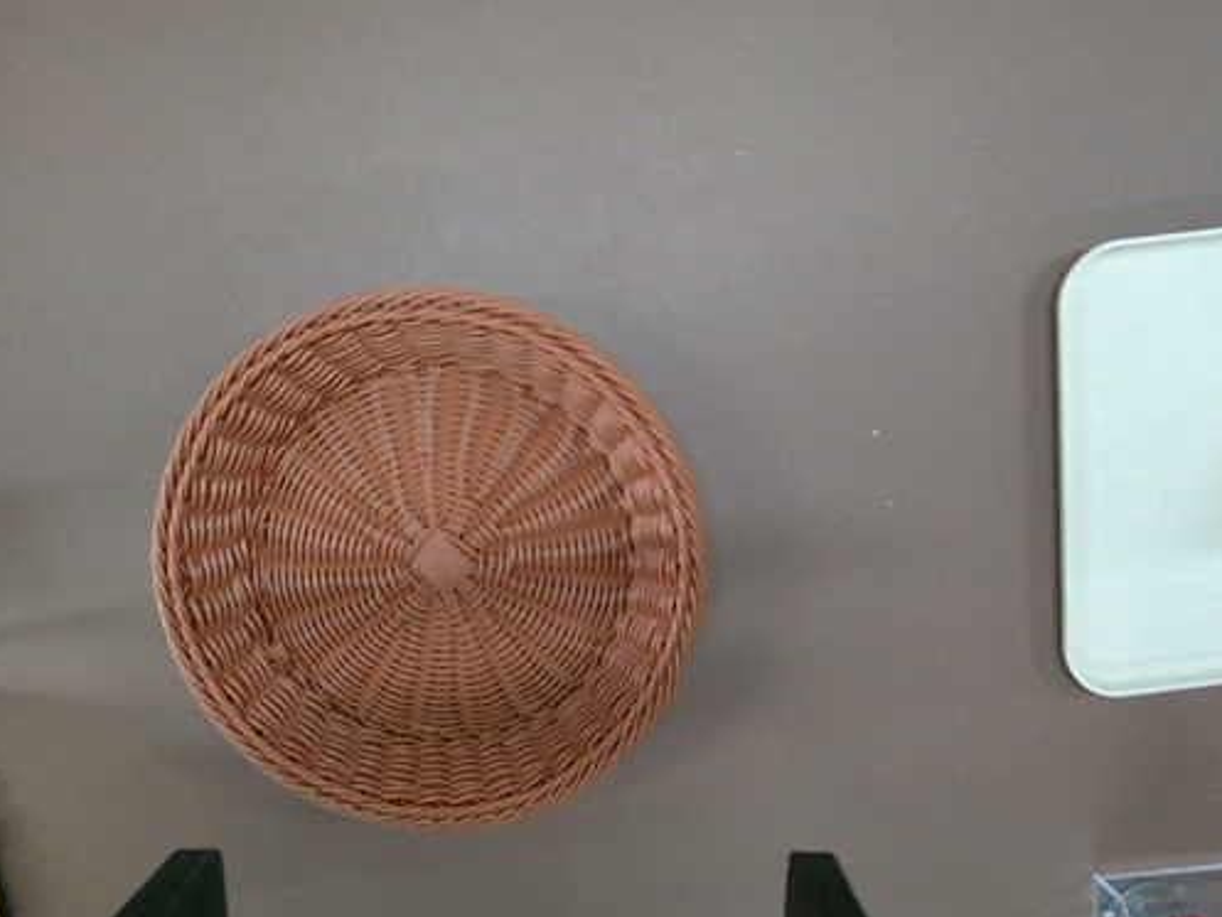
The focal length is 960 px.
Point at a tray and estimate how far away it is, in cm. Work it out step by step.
Position in the image: (1178, 451)
Opposite edges: (1208, 232), (1216, 684)
Size in pixels = √((1216 - 1208)² + (684 - 232)²) = 452 px
Real size ≈ 26.6 cm
Depth = focal length × real size / size in pixels = 960 × 26.6 / 452 = 56.5 cm
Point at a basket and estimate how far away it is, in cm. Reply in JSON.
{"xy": [431, 556], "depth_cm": 54.7}
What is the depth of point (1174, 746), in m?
0.590
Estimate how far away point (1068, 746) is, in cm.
58.9
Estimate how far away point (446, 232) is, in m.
0.525
